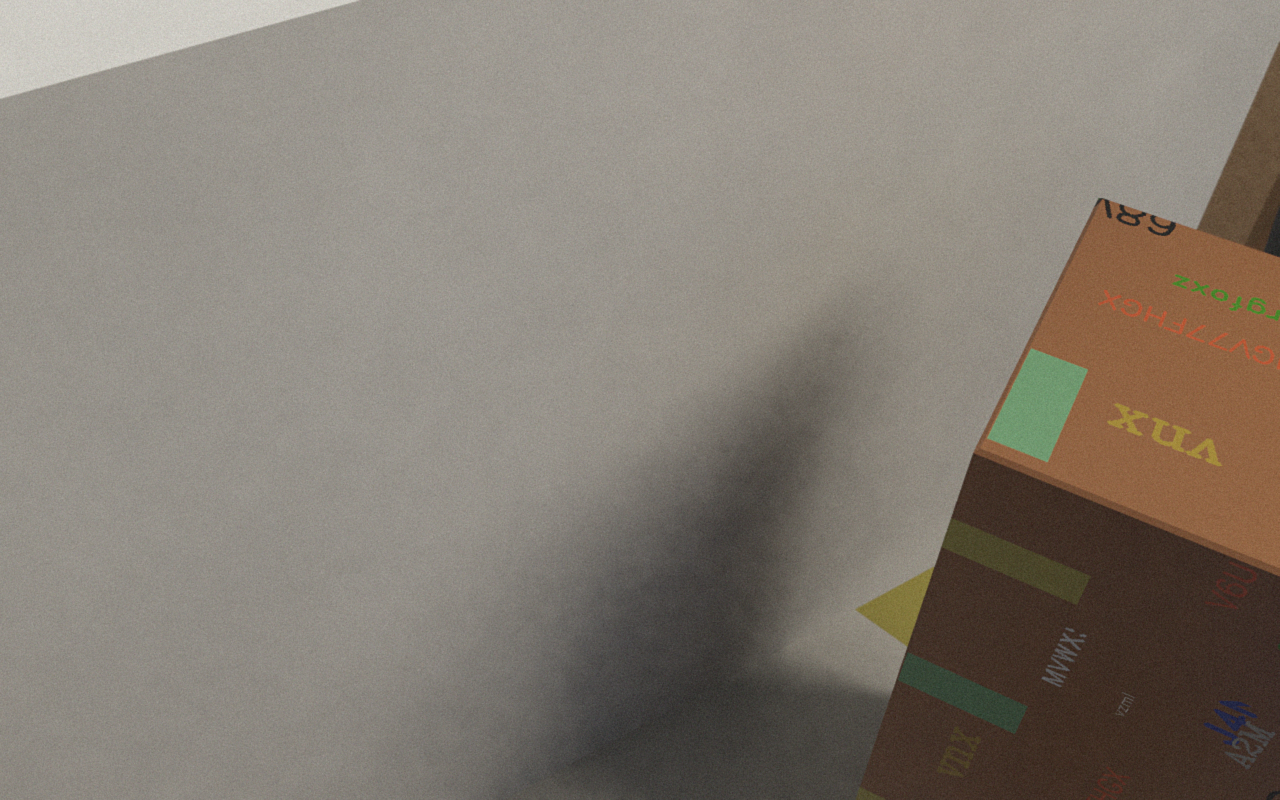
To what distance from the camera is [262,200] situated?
206mm

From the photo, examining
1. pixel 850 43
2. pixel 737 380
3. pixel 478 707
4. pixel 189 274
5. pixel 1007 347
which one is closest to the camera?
pixel 189 274

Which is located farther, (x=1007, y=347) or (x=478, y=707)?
(x=1007, y=347)

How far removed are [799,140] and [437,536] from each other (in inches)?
4.25

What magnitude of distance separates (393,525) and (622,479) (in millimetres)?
57

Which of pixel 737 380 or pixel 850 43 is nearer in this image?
pixel 850 43

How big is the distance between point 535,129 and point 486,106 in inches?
0.45

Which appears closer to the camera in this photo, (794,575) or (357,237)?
(357,237)

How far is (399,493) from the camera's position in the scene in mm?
269

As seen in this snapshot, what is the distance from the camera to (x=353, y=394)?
0.244 metres

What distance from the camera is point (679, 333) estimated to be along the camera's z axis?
285 millimetres

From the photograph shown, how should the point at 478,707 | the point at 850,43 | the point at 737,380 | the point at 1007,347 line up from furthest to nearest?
1. the point at 1007,347
2. the point at 478,707
3. the point at 737,380
4. the point at 850,43

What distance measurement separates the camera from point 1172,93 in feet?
1.089

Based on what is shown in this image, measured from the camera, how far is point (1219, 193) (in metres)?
1.631

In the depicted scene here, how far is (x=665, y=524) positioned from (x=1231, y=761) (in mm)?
137

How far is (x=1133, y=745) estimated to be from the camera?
25.3cm

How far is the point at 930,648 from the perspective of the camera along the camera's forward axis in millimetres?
263

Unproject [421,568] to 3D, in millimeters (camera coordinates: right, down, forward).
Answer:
(-46, 35, 289)

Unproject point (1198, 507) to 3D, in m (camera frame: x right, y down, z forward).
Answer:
(0.088, 0.017, 0.218)

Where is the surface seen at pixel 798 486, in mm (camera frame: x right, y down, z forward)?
(41, 22, 358)

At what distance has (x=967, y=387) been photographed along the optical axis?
1.227ft

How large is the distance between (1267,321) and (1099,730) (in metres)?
0.080

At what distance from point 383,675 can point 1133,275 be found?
0.178 meters
